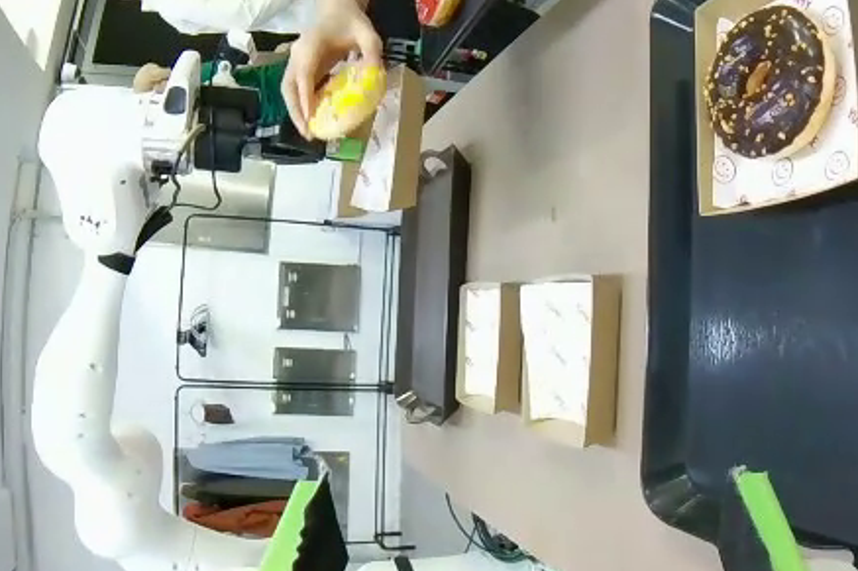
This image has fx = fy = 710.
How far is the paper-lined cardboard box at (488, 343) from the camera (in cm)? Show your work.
True size ≈ 14.7 cm
Endpoints: (488, 283), (488, 413)
Apparent size = 413 − 283 = 130 px
Distance = focal length × true size ÷ apparent size = 710 × 14.7 ÷ 130 = 80.3 cm
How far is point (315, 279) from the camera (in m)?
4.138
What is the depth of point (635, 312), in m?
0.560
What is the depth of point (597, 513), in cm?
59.0
